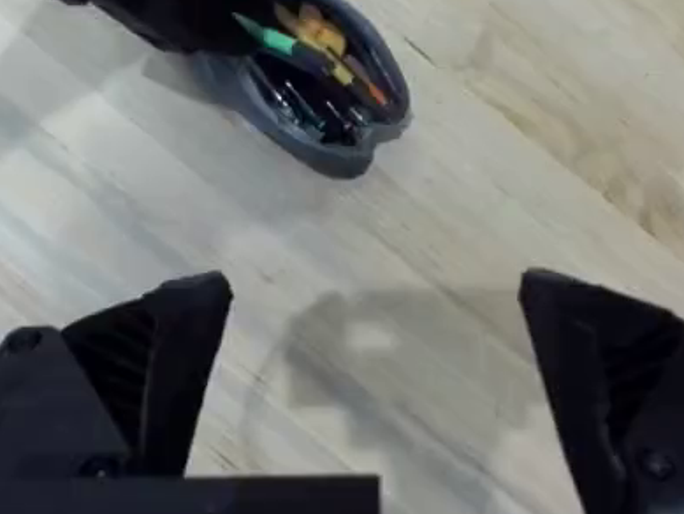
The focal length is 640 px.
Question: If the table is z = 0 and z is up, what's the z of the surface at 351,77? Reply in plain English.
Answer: It's 4.2 centimetres up.

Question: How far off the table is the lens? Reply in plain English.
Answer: It's 49.0 centimetres up.

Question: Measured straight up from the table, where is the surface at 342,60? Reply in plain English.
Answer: It's 4.1 centimetres up.

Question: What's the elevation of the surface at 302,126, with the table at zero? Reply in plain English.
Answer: Its height is 2.9 centimetres.

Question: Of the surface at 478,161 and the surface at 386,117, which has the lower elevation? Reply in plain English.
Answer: The surface at 478,161 is lower.

